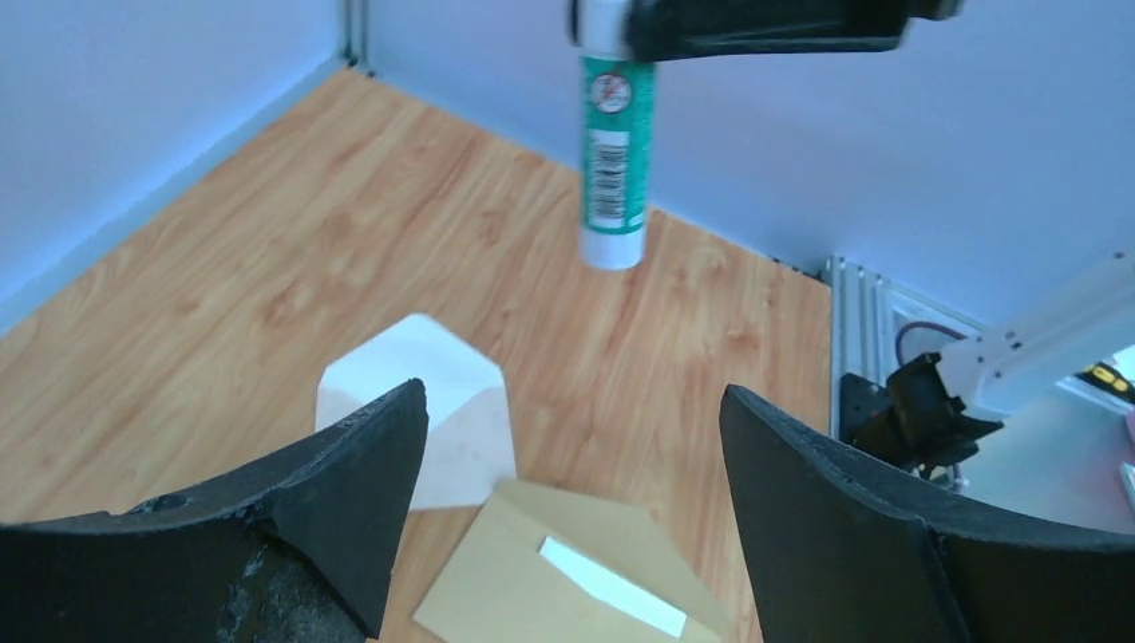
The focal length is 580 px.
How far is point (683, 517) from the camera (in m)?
0.519
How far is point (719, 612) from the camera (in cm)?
47.8
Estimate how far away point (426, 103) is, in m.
0.750
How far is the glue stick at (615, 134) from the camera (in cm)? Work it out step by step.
Physical size ≈ 1.7 cm
Endpoints: (583, 135), (650, 134)
Size in the image = sqrt((650 - 583)^2 + (135 - 134)^2) = 67 px
Distance = focal length * physical size / size in the image = 580 * 1.7 / 67 = 14.7 cm
